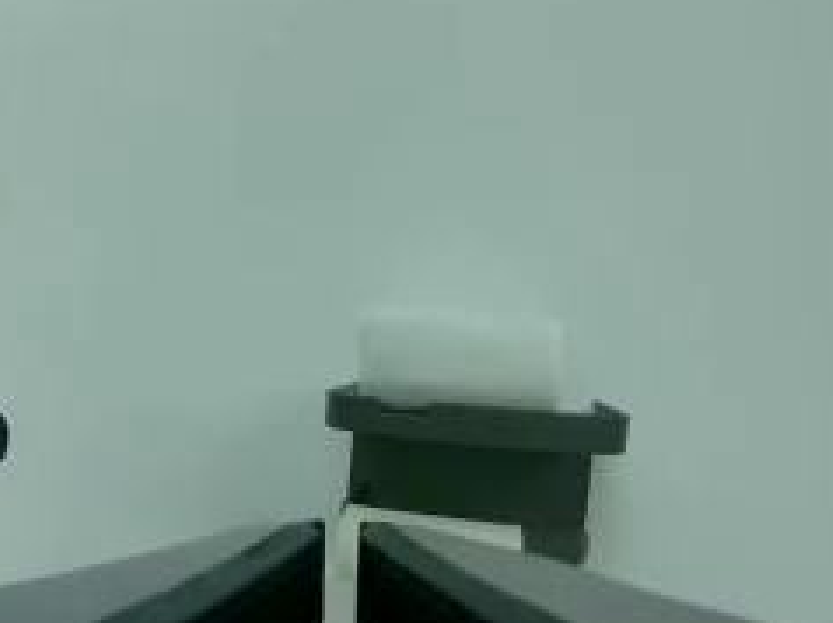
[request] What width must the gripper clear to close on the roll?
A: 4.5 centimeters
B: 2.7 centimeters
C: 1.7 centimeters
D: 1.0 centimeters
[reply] A
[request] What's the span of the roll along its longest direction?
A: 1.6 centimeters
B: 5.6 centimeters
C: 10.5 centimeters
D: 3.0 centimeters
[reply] C
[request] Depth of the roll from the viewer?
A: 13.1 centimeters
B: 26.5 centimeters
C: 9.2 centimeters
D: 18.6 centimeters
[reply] B
